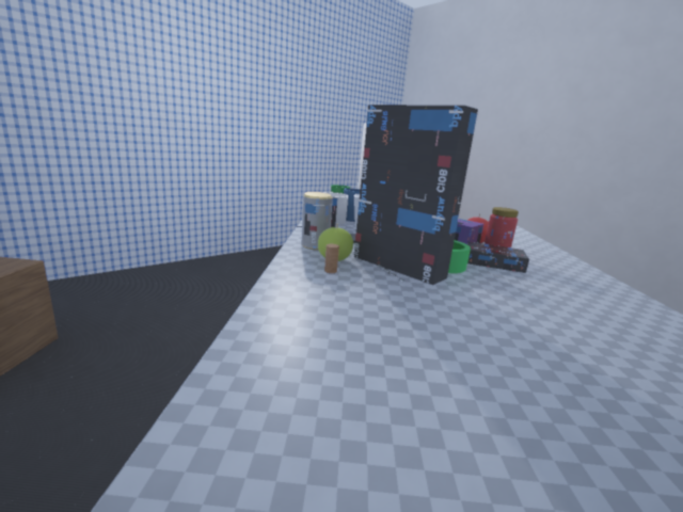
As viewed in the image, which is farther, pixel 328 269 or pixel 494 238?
pixel 494 238

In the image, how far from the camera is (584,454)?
313 mm

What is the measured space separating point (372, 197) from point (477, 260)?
282 millimetres

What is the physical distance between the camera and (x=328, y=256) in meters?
0.675

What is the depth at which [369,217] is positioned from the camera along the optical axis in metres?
0.741

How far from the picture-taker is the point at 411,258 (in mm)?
689

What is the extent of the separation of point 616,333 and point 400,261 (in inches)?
14.02

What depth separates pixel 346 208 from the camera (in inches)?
42.75

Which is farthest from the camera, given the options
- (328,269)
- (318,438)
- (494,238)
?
(494,238)

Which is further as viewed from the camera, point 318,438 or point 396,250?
point 396,250

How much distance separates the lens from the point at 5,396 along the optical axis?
1428 millimetres

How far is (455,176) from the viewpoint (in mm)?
614

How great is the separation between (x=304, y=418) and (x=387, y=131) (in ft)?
1.741

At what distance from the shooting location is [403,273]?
70.7 cm

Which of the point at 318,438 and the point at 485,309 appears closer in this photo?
the point at 318,438

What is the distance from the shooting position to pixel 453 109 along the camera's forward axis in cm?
58.5

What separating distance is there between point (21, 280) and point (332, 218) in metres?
1.516

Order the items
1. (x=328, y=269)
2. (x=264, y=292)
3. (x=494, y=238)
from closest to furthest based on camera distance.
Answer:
(x=264, y=292) < (x=328, y=269) < (x=494, y=238)

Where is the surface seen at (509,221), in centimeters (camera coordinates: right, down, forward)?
(39.0, -8.0, 83.4)

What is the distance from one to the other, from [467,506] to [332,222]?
816 mm

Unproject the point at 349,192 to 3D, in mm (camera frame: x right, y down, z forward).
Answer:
(25, -196, 1108)

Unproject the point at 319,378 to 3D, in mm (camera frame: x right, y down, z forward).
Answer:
(-23, 131, 384)

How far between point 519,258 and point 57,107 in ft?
9.062
